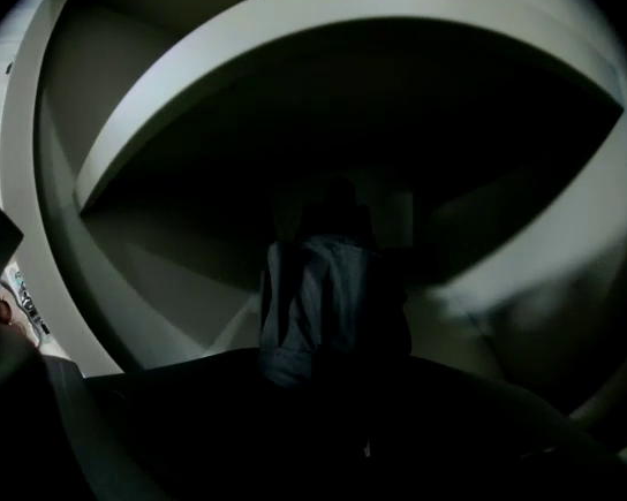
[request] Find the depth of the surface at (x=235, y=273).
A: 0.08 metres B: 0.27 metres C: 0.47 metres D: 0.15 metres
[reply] B
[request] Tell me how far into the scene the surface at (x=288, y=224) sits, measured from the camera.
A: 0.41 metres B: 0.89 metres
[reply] A
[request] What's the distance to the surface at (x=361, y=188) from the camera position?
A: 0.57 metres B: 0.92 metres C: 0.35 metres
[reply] C
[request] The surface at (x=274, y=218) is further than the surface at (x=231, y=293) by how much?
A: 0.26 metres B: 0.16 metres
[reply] B
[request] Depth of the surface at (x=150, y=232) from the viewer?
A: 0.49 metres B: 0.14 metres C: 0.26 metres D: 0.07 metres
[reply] B
